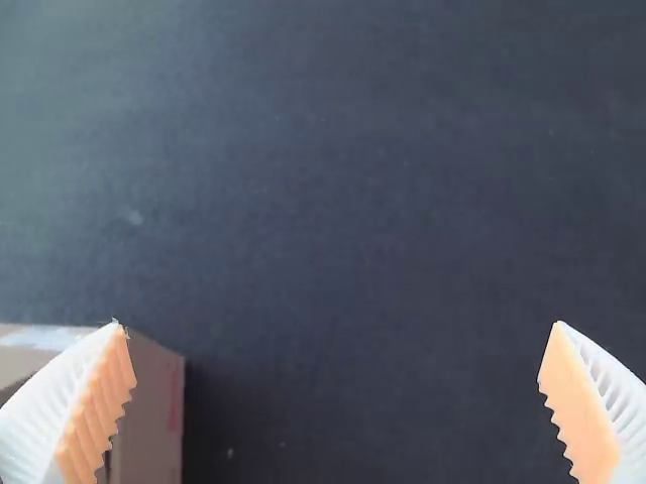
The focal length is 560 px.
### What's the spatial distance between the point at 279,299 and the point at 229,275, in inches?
The distance is about 1.7 inches.

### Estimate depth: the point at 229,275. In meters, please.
0.392 meters from the camera.

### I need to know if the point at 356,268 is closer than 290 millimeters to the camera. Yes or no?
no

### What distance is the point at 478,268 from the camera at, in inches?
14.3 inches, roughly.

